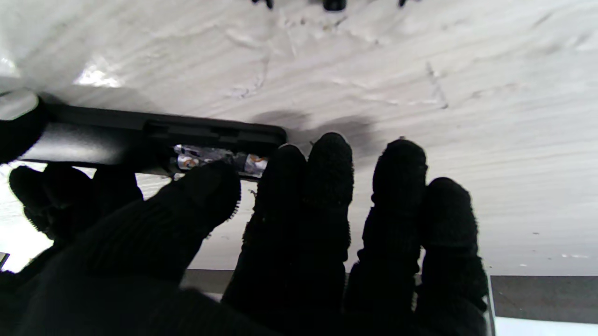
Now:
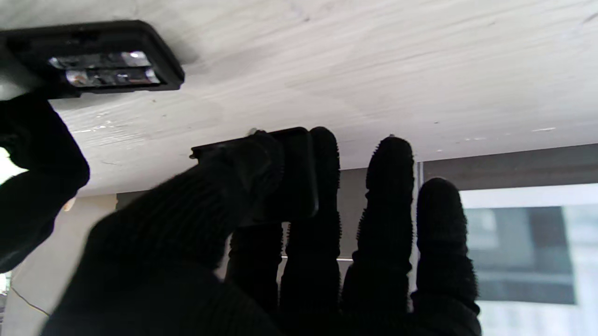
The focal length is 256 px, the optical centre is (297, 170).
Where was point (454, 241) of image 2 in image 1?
moved
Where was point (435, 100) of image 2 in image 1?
[549, 208]
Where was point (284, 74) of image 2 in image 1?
hidden
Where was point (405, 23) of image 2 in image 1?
[560, 119]
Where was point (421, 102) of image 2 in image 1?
[530, 209]
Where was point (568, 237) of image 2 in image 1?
out of view
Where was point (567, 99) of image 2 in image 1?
out of view
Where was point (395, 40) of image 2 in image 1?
[537, 137]
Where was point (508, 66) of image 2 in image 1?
out of view
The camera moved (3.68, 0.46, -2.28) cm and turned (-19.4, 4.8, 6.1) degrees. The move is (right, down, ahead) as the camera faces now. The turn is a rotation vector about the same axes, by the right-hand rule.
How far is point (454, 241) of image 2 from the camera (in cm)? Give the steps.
Match in image 1: it moved, so can't triangulate
Depth ≈ 10.9 cm
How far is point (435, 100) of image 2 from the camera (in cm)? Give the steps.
Match in image 1: (549, 208)
Lens distortion: small
With the camera's turn undone = (549, 208) rotated by (19.4, -4.8, -6.1) degrees = (513, 96)
Shift in x = 513 − 435 = 78 px
Pixels from centre = 513 − 297 = 216 px
Depth = (focal length × move right − pixels from centre × move ahead) ÷ shift = (256 × 3.68 − 216 × (-2.28)) ÷ 78 = (942.08 − (-492.48)) ÷ 78 = 1434.56 ÷ 78 = 18.4 cm
